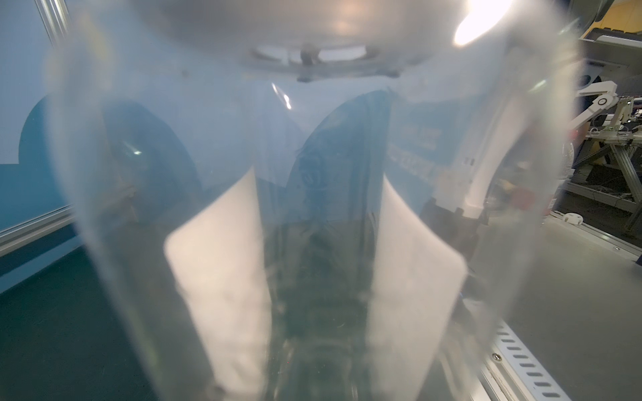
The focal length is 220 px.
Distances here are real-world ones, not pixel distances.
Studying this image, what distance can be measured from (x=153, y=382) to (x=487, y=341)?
1.383 ft

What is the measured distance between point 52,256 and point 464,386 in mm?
737

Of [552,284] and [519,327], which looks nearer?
[519,327]

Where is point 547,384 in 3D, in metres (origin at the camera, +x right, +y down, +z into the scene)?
(0.273, 0.184, 0.264)

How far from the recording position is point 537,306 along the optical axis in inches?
14.35

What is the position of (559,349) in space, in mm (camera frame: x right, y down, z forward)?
(328, 166, 302)

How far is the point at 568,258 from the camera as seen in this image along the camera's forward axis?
0.49m

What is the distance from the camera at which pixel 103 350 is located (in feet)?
0.94

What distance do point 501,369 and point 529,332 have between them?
0.09 metres

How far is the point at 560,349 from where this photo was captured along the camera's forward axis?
303mm

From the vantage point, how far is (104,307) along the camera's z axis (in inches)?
13.50

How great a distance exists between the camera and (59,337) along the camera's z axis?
0.30m

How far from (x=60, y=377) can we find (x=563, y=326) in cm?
66.9

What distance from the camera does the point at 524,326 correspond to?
1.083 ft

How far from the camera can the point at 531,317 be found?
345mm
